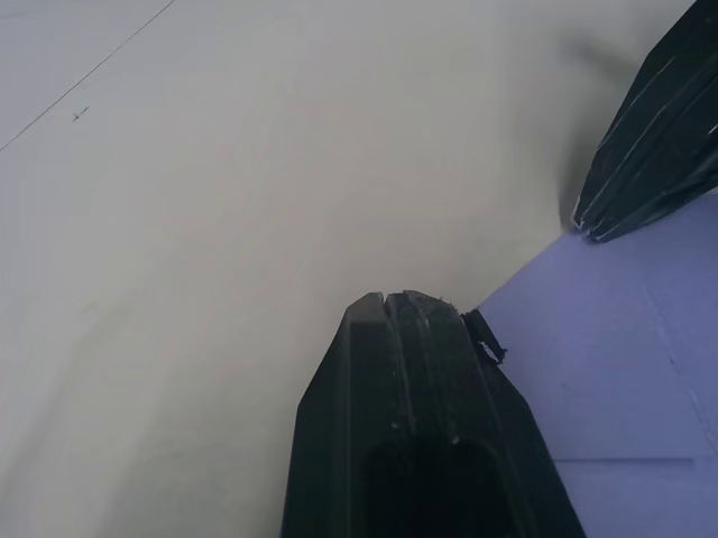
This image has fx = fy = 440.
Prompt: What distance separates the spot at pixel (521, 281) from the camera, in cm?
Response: approx. 11.2 centimeters

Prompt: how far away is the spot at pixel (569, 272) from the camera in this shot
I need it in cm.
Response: approx. 11.1 centimeters

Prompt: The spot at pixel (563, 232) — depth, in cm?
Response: approx. 12.2 centimeters

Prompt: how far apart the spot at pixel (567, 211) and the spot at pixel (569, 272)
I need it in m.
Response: approx. 0.025 meters

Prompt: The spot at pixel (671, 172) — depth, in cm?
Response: approx. 10.0 centimeters

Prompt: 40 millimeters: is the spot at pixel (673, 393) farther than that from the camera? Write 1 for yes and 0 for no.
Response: 1

